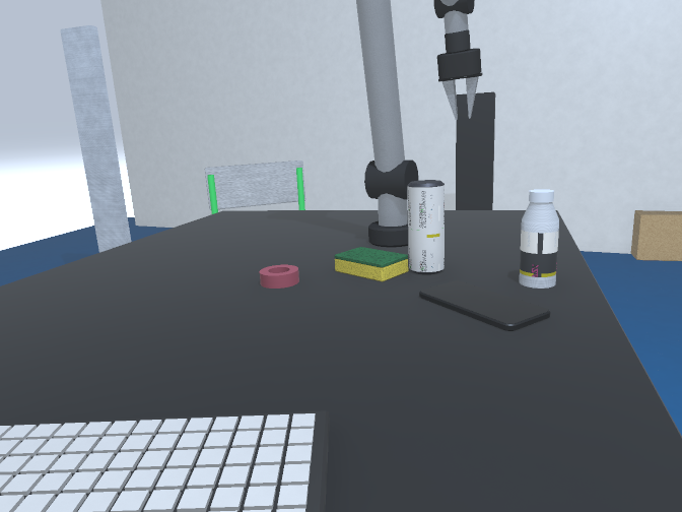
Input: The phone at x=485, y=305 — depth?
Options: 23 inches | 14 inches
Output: 23 inches
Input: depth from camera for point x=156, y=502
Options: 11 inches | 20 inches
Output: 11 inches
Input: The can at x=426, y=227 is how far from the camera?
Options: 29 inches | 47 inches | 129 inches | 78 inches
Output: 29 inches
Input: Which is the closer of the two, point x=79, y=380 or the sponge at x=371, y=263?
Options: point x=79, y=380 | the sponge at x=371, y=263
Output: point x=79, y=380
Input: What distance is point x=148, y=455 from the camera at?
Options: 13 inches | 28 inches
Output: 13 inches
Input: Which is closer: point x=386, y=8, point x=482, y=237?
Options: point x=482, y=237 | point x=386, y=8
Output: point x=386, y=8
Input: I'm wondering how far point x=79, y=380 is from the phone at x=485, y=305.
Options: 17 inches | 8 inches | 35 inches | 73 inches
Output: 17 inches
